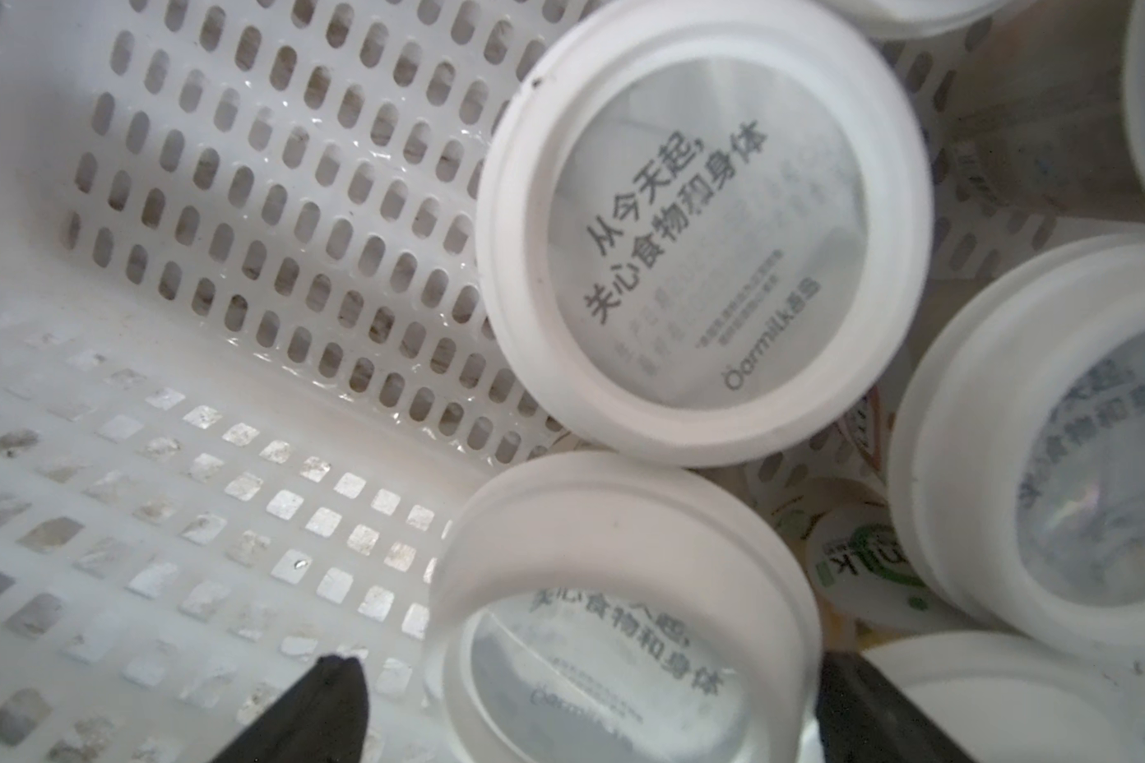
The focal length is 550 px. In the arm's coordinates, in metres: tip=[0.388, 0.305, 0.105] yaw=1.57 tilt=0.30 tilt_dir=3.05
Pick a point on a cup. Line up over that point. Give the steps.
Cup: pixel (618, 730)
Where the gripper would land: (596, 679)
Error right in the picture ≈ 0.004 m
Error up in the picture ≈ -0.011 m
Picture right, in the arm's axes = (cos(yaw), sin(yaw)) = (cos(1.57), sin(1.57)) = (0.001, 1.000)
Picture up, in the arm's axes = (-sin(yaw), cos(yaw)) = (-1.000, 0.001)
Move = error right × picture right + error up × picture up = 0.004 × (0.001, 1.000) + (-0.011) × (-1.000, 0.001) = (0.011, 0.004) m
New position = tip + move = (0.388, 0.305) + (0.011, 0.004) = (0.399, 0.309) m
Length of the move = √(0.011² + 0.004²) = 0.012 m
Lined up before the move (within 0.02 m)? 0.012 < 0.02, so yes
